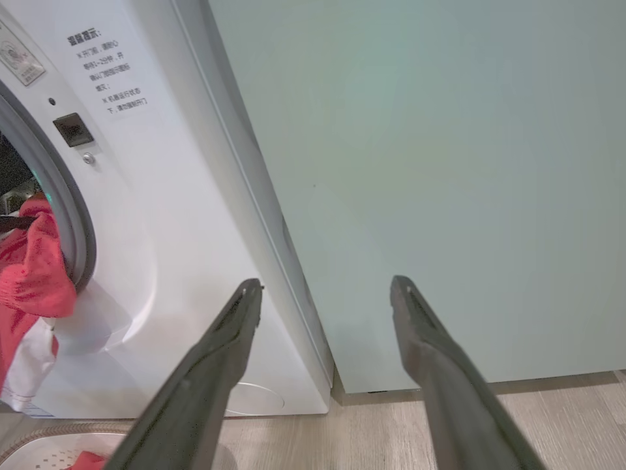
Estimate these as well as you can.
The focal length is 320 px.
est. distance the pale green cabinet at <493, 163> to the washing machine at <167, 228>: 10.0 in
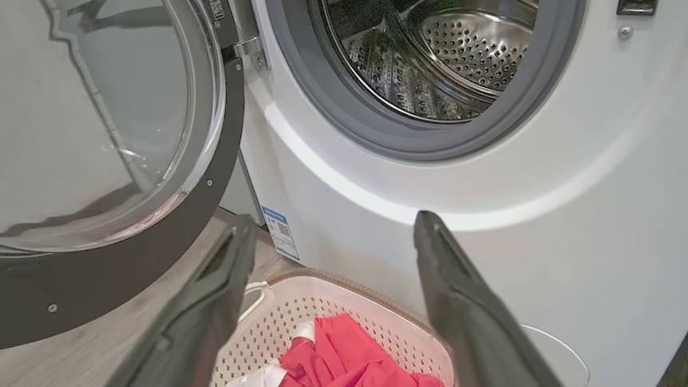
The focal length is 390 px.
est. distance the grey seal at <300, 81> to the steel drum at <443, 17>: 14.4 in
